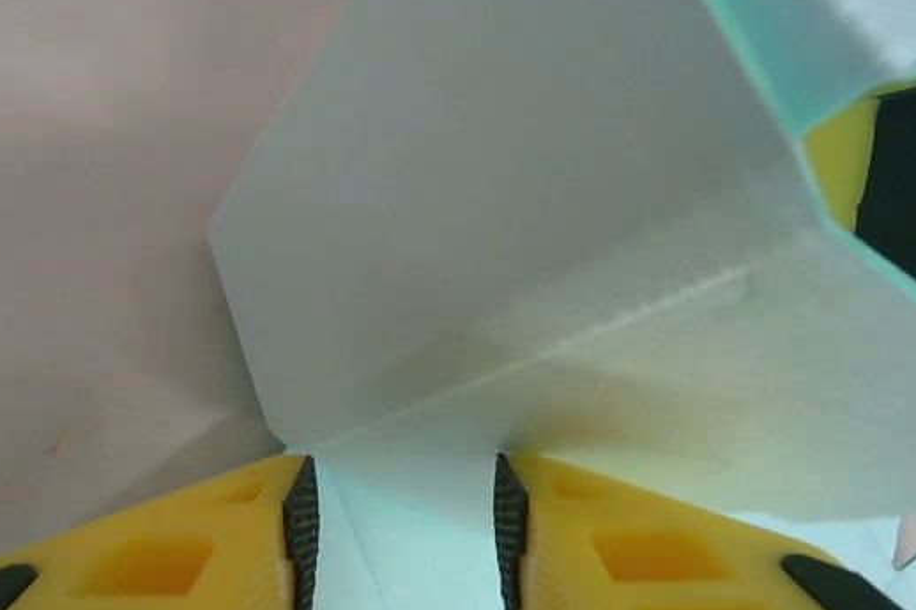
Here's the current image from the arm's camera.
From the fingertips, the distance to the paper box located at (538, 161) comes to 0.054 m.
